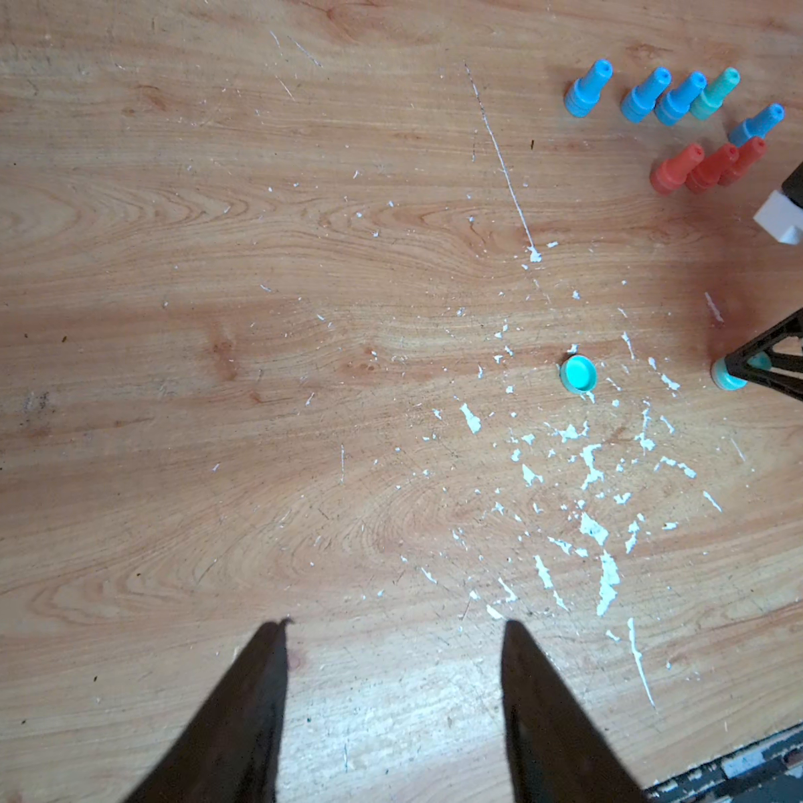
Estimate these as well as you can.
Operator: Please report the left/right offset of the red cap at column 674, row 168 from the gripper.
Robot: right by 249 mm
Operator: From the fingertips, how far forward (along the gripper axis) is the red cap at column 674, row 168?
Robot: 368 mm
